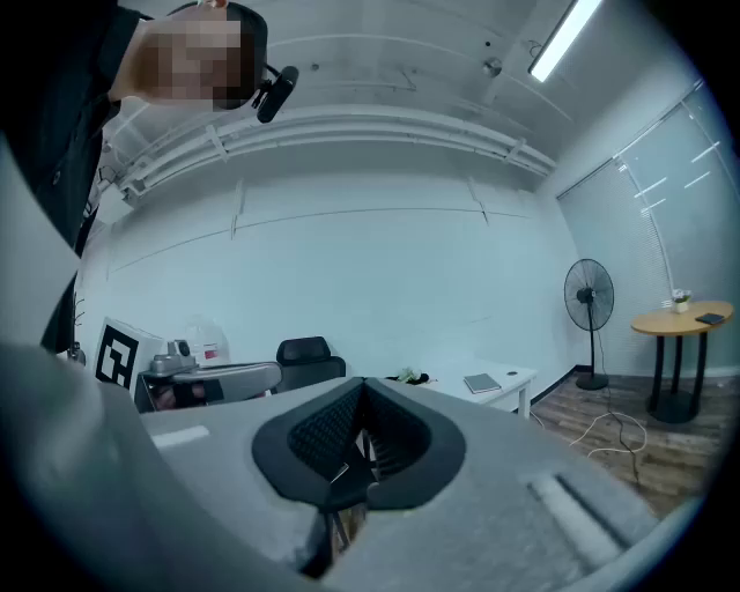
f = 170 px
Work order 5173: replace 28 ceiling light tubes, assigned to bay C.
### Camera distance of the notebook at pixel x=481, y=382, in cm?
82 centimeters

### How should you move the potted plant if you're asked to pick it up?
Hold the pot gently, keep it upright

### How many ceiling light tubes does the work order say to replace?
The work order says to replace 28 ceiling light tubes.

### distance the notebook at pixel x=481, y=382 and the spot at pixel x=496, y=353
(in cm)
72 centimeters

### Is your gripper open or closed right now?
My gripper looks closed, with the tips of its jaws meeting.

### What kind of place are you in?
I'm in an indoor room with white walls, a wood-look floor and some office furniture.

